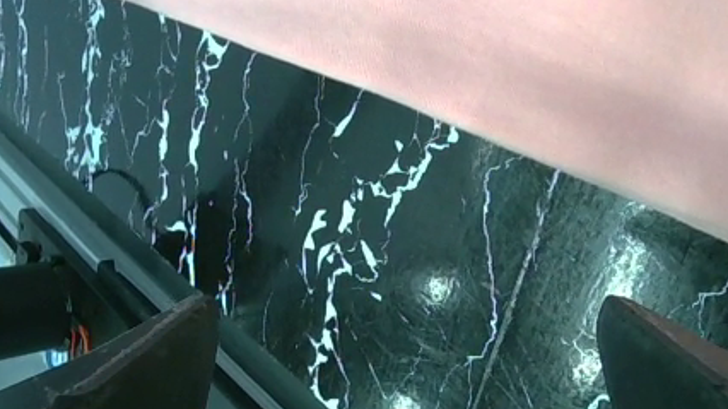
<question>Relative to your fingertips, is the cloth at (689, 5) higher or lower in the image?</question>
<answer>higher</answer>
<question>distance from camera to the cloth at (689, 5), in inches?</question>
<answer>about 7.0 inches</answer>
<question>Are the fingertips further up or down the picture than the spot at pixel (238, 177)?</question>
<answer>down</answer>
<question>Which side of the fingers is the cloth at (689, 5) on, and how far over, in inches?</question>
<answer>3.0 inches to the right</answer>
